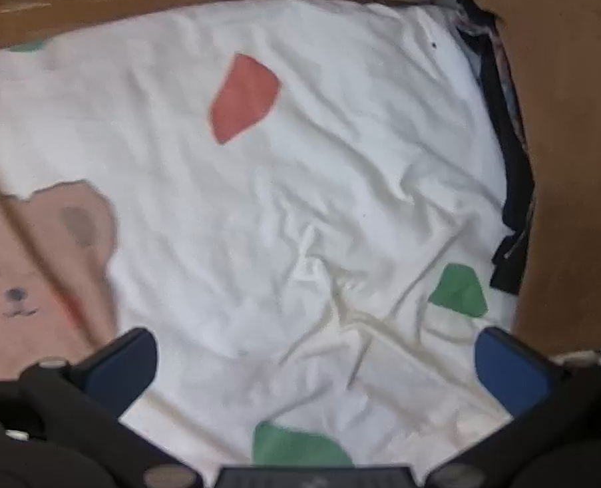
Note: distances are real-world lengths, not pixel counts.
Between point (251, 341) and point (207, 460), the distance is 9.7 centimetres.
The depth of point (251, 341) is 35.9 centimetres.
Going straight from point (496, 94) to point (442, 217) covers 11.2 centimetres.
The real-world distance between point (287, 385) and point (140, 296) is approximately 12.7 centimetres.
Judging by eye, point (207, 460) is 33.8 centimetres from the camera.
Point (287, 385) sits 35.7 centimetres from the camera.
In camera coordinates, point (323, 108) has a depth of 40.5 centimetres.
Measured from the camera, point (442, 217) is 40.1 centimetres away.
